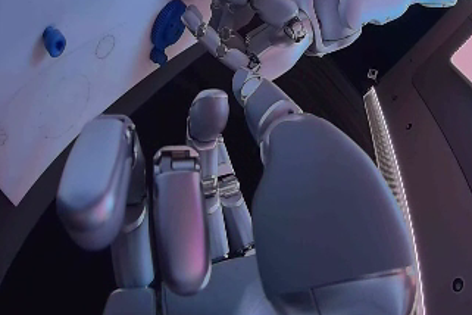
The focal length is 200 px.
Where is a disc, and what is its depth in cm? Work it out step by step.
Pixel: (168, 24)
Opposite edges: (158, 46), (181, 1)
Size in pixels = √((181 - 158)² + (46 - 1)²) = 51 px
True size ≈ 5.7 cm
Depth = focal length × true size / size in pixels = 200 × 5.7 / 51 = 22.4 cm
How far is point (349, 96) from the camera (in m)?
2.508
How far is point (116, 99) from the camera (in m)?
0.231
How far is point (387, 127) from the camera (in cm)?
240.4
